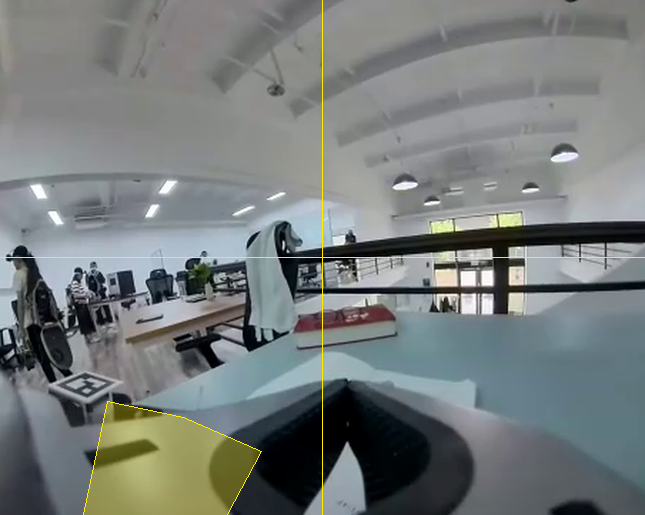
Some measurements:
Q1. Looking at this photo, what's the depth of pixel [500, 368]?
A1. 281 mm

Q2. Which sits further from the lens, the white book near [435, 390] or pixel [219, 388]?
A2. pixel [219, 388]

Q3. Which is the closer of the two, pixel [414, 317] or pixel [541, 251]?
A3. pixel [414, 317]

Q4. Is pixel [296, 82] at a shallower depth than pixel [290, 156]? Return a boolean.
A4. true

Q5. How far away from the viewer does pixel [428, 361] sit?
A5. 370 mm

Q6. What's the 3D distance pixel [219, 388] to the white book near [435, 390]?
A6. 424 mm

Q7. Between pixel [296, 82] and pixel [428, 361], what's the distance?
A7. 4238 mm

